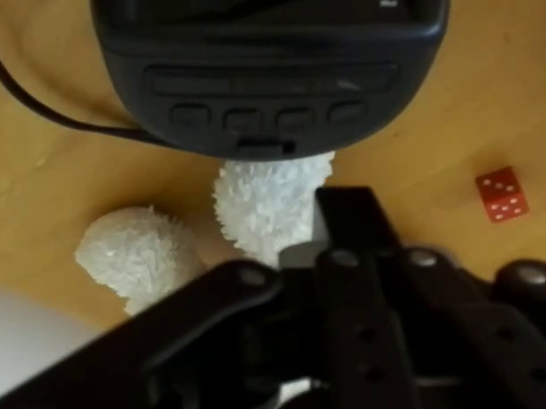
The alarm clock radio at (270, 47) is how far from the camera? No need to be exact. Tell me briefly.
That's 0.17m.
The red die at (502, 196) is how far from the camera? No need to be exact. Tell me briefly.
That's 0.28m.
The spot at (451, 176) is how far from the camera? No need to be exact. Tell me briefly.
That's 0.28m.
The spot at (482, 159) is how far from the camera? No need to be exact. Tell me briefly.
That's 0.28m.
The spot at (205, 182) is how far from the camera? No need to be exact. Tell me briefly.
That's 0.27m.
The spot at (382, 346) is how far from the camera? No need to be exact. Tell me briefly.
That's 0.10m.
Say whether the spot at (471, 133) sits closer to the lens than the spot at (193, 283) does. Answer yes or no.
no
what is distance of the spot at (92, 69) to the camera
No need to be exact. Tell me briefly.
About 0.22m from the camera.
